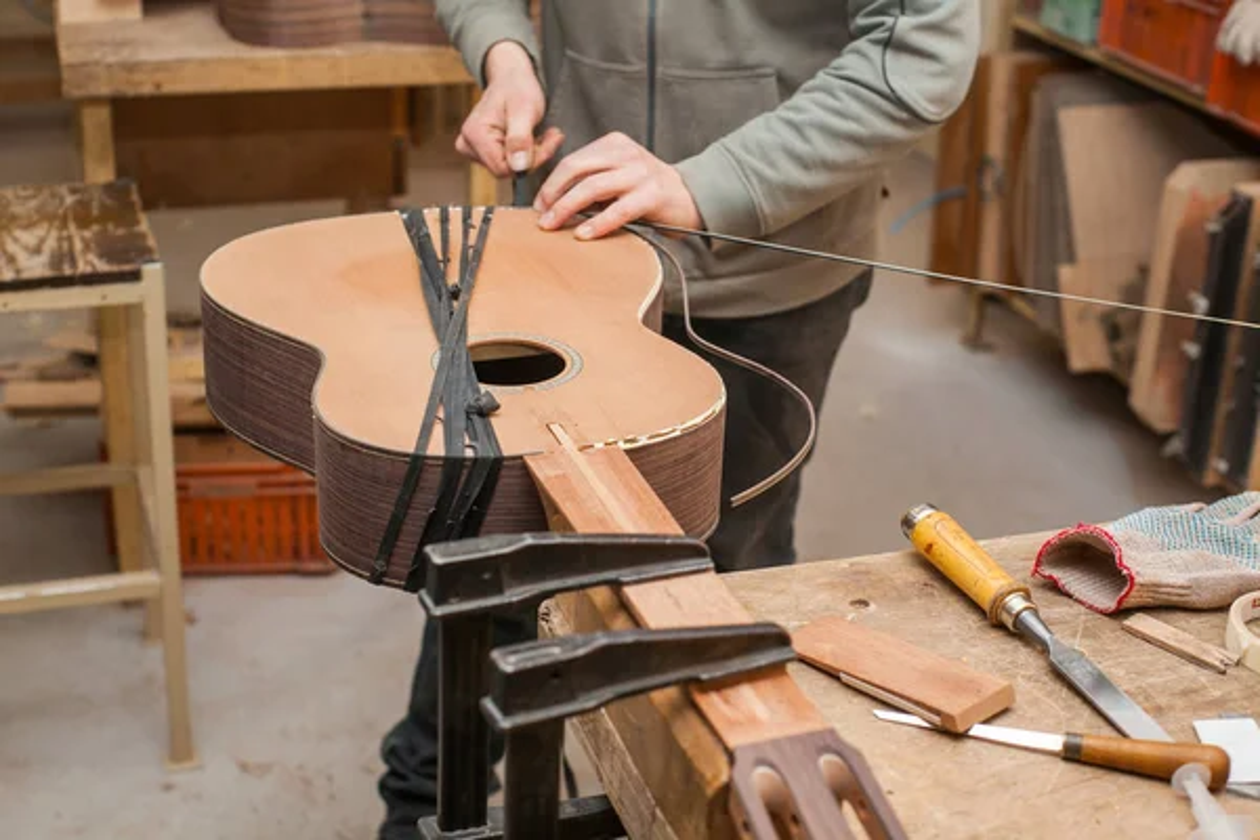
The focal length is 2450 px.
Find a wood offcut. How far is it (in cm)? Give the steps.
Position in the image: (904, 673)
Edges: (794, 633), (1004, 710)
Size in the image = sqrt((1004 - 794)**2 + (710 - 633)**2) = 224 px
Real size ~ 14.7 cm
Distance = focal length * real size / size in the image = 2450 * 14.7 / 224 = 160.8 cm
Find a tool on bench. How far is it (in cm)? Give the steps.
Position in the image: (1099, 748)
Edges: (876, 715), (1225, 769)
Size in the image = sqrt((1225 - 876)**2 + (769 - 715)**2) = 353 px
Real size ~ 22.1 cm
Distance = focal length * real size / size in the image = 2450 * 22.1 / 353 = 153.4 cm
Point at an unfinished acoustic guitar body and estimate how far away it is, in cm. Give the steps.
Position in the image: (379, 364)
Edges: (206, 343), (723, 397)
Size in the image = sqrt((723 - 206)**2 + (397 - 343)**2) = 520 px
Real size ~ 35.9 cm
Distance = focal length * real size / size in the image = 2450 * 35.9 / 520 = 169.1 cm
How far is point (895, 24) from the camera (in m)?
1.925
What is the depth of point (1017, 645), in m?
1.670
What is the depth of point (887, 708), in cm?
159.9
